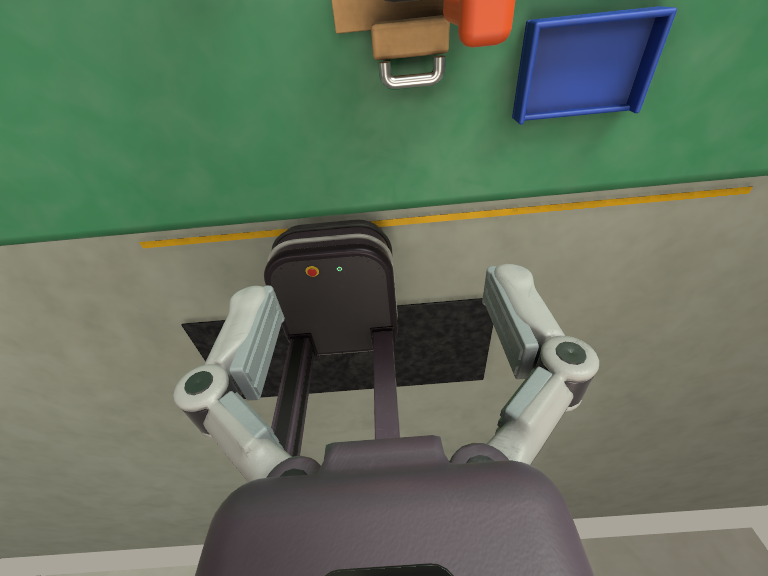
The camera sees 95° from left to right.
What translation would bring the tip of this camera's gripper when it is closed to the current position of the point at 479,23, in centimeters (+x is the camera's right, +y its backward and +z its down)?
(5.4, -7.5, -14.8)

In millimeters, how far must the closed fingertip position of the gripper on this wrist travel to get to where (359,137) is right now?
339

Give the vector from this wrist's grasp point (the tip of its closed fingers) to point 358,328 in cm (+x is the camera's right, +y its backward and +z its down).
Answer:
(-10.6, -134.7, 16.8)

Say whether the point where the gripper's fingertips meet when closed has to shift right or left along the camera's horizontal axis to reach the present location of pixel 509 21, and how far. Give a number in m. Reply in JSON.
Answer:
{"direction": "right", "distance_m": 0.071}

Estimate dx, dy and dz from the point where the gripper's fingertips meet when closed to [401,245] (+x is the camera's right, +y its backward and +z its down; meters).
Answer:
(0.077, -1.408, -0.186)

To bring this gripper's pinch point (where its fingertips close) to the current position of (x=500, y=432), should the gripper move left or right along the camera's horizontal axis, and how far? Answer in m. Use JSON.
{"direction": "right", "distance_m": 0.026}

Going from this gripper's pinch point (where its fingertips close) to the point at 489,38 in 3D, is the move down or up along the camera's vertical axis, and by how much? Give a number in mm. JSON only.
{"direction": "up", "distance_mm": 144}

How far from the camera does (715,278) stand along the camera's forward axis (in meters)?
1.725

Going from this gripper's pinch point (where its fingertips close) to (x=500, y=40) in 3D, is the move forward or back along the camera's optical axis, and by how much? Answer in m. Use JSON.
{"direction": "forward", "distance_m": 0.082}

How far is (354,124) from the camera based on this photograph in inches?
15.69

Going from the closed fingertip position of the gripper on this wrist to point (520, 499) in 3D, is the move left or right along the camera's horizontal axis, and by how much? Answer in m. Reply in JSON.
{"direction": "right", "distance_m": 0.021}

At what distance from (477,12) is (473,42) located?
0.046 ft

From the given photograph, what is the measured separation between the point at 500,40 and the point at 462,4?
29 mm

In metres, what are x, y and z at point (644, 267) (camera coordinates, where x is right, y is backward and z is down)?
(1.235, -1.662, -0.097)

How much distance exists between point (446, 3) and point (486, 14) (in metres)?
0.089

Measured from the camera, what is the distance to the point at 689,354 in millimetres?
2124

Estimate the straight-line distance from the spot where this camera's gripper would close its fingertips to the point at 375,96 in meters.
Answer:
0.334

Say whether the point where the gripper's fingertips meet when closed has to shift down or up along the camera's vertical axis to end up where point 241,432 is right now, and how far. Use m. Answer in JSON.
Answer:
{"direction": "down", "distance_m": 0.031}

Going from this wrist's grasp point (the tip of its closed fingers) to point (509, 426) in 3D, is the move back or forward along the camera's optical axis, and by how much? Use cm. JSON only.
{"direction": "back", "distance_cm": 4.4}

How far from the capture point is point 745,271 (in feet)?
5.585
